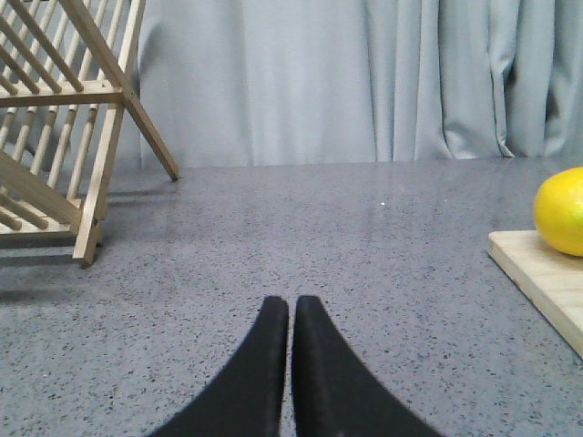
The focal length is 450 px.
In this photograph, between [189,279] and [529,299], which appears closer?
[529,299]

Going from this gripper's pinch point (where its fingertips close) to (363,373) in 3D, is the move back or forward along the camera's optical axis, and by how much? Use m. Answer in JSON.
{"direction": "back", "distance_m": 0.037}

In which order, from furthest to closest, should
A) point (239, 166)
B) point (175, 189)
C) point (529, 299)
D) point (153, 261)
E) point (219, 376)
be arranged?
point (239, 166), point (175, 189), point (153, 261), point (529, 299), point (219, 376)

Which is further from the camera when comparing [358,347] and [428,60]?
[428,60]

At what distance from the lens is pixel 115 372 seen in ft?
0.862

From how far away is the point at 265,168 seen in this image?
0.694 metres

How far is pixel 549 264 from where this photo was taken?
0.323 meters

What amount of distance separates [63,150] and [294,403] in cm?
43.5

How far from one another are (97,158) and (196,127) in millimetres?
275

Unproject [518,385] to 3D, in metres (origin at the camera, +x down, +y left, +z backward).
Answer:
(0.097, -0.119, -0.237)

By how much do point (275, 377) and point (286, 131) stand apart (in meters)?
0.638

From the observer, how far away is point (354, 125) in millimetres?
690

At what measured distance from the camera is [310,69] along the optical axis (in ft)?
2.183

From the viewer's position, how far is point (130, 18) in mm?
529

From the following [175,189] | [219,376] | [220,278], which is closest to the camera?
[219,376]

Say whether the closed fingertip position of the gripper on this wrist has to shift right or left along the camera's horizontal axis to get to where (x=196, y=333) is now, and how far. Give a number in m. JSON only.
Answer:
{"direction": "left", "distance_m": 0.062}

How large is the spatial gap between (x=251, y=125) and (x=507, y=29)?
0.383 m

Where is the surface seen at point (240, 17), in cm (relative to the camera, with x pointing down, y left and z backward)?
(-26.2, 7.3, -64.7)

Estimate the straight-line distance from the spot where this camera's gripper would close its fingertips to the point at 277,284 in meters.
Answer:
0.237

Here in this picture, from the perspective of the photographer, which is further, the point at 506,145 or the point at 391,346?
the point at 506,145

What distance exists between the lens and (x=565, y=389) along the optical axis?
0.767ft

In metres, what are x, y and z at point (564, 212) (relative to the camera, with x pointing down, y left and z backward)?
(0.008, -0.184, -0.306)

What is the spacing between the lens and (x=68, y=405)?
23.9 centimetres

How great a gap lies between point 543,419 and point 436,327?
0.266ft

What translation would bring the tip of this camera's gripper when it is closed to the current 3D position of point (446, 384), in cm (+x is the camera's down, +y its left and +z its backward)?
(6.5, -8.3, -12.4)

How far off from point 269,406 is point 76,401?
22.0 centimetres

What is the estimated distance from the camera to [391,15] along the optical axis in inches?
25.19
